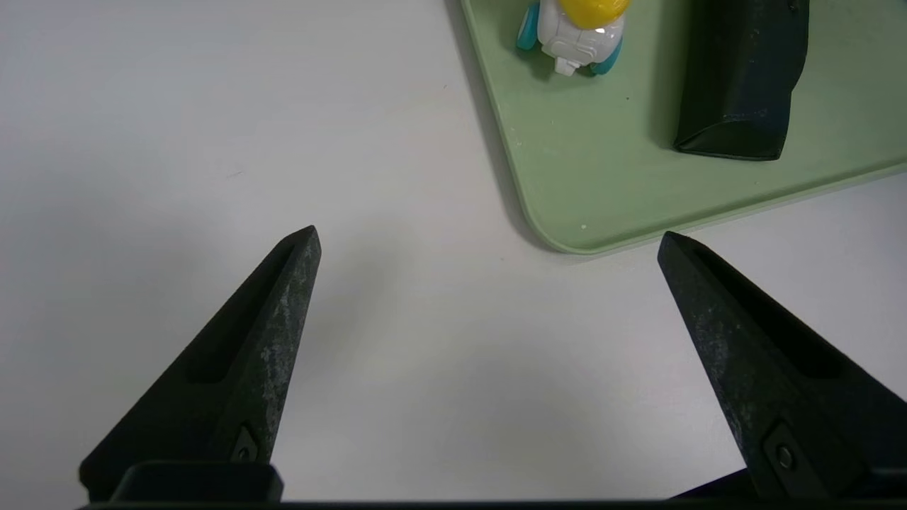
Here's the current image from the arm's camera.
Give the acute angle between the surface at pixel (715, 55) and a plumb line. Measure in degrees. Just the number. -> 17
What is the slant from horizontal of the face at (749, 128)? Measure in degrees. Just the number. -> 68
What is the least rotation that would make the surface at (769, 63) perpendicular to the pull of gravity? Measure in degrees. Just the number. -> 14
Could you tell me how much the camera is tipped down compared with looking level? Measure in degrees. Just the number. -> 79
